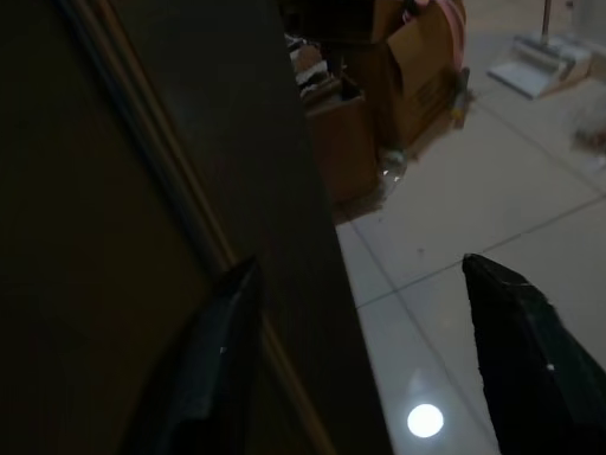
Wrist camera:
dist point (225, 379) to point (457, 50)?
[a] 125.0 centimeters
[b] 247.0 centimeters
a

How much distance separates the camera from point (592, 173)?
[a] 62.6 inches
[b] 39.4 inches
b

